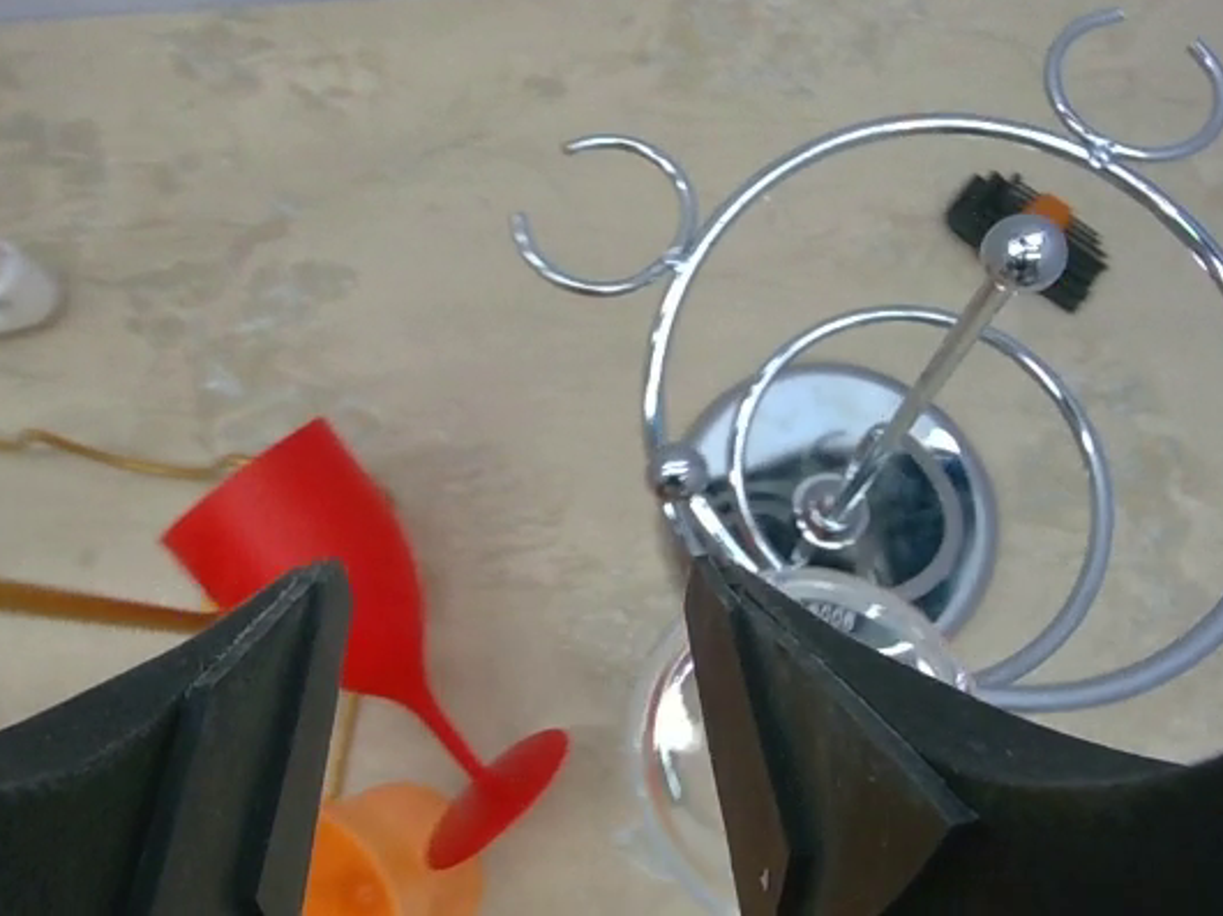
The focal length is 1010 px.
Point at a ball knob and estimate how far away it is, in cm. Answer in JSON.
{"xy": [1021, 252], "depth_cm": 17.3}
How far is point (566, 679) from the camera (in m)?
0.452
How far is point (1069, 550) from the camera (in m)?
0.447
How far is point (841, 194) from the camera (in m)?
0.515
